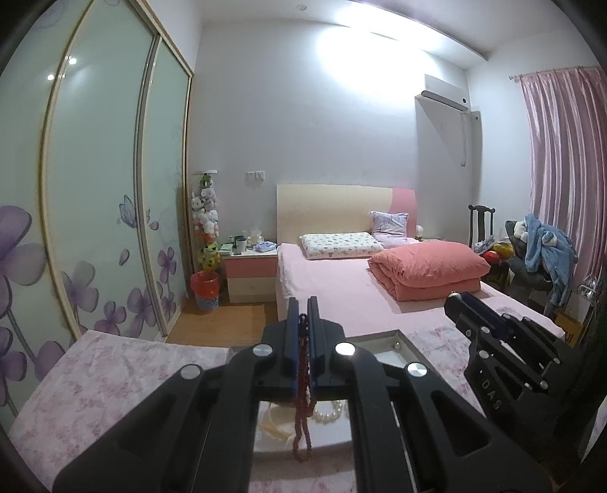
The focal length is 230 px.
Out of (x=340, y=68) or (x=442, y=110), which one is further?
(x=442, y=110)

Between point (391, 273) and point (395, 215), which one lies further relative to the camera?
point (395, 215)

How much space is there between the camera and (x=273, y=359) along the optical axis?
74mm

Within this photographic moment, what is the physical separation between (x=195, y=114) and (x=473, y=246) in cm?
324.7

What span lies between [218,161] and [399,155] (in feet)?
6.099

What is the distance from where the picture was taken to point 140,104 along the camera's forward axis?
0.989 metres

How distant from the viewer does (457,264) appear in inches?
45.18

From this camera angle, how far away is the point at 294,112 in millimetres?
1980

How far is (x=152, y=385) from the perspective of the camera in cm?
27.5

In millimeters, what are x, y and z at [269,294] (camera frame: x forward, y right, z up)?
(1996, -289, -415)

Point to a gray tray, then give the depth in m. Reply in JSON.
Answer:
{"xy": [408, 346], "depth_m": 0.373}

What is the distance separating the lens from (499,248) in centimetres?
165.7

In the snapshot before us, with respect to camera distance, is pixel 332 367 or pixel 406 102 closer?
pixel 332 367

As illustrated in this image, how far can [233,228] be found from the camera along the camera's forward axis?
216.4 cm

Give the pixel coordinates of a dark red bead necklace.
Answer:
[302, 417]

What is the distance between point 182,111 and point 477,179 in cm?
354.2

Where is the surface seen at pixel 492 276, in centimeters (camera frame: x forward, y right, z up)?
(178.8, 194.1, -30.1)

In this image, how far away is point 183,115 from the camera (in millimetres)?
1723

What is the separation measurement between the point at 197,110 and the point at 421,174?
246.8cm
